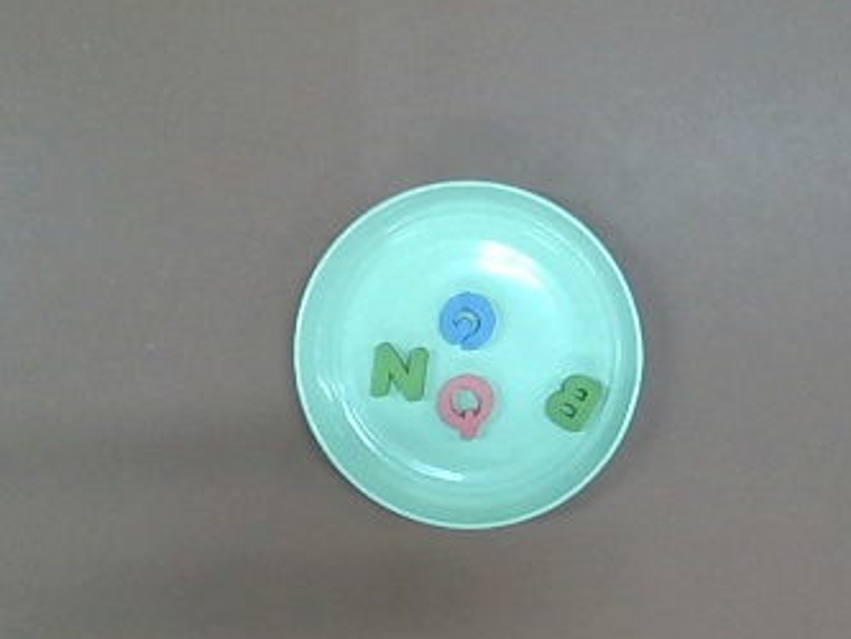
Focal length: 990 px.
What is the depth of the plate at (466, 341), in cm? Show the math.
Real size ≈ 19.8 cm
Opposite edges: (295, 355), (642, 355)
Size in pixels = 642 - 295 = 347 px
Depth = focal length * real size / size in pixels = 990 * 19.8 / 347 = 56.5 cm
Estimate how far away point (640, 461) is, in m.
0.599
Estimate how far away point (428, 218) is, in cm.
56.7
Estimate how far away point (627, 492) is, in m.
0.602
